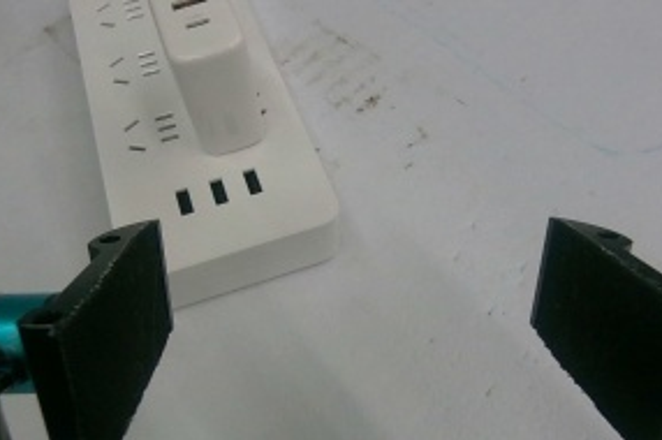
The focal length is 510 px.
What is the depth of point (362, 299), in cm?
21.0
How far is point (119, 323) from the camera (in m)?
0.088
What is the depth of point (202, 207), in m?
0.196
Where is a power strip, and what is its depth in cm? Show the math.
Pixel: (211, 167)
Edge pixels: (100, 162), (290, 101)
Size in the image = sqrt((290 - 100)^2 + (162 - 101)^2) = 200 px
Real size: about 8.4 cm
Distance = focal length * real size / size in the image = 510 * 8.4 / 200 = 21.4 cm
